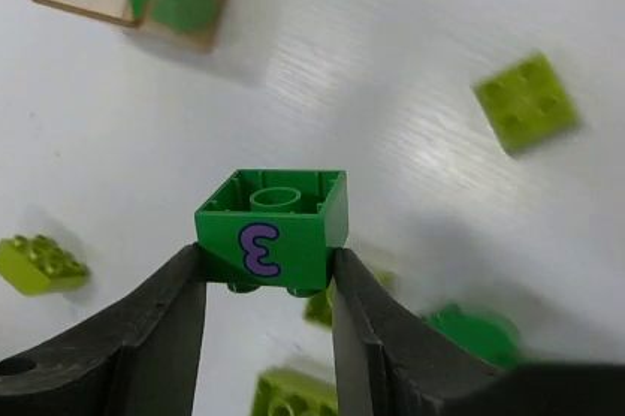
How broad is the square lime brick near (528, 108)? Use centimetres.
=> 3.1 cm
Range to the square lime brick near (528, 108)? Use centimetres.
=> 24.1 cm
